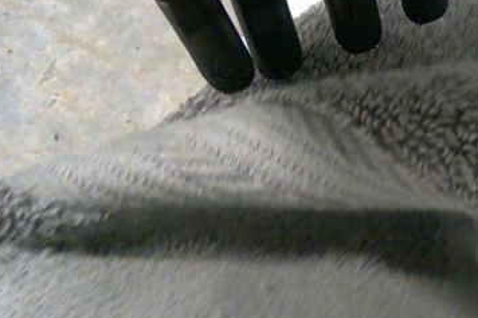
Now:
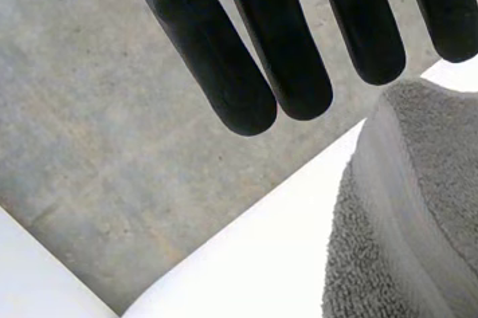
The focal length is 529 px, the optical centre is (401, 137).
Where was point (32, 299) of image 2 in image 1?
out of view
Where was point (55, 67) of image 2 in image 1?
out of view
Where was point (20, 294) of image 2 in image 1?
out of view
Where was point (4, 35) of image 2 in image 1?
out of view
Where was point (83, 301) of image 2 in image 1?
out of view
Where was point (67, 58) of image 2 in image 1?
out of view
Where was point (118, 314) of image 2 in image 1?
out of view
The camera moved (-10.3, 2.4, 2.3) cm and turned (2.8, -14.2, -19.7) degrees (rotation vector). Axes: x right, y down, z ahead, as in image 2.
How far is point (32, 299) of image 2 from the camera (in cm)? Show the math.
In image 1: out of view, so can't triangulate
Depth ~ 49.5 cm
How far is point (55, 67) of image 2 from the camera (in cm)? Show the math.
In image 1: out of view, so can't triangulate
Depth ~ 55.4 cm
